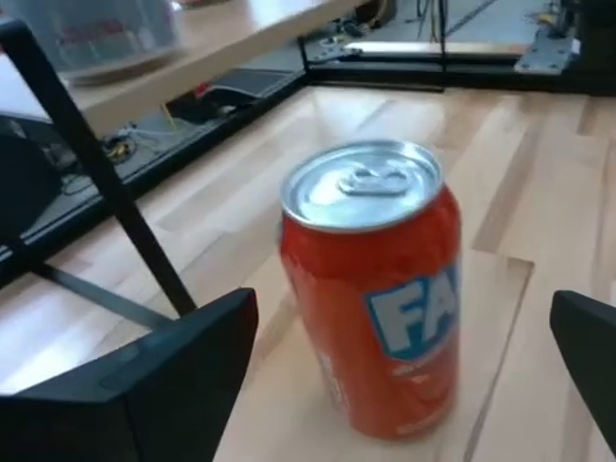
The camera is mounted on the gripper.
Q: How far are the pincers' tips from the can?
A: 0.7 inches
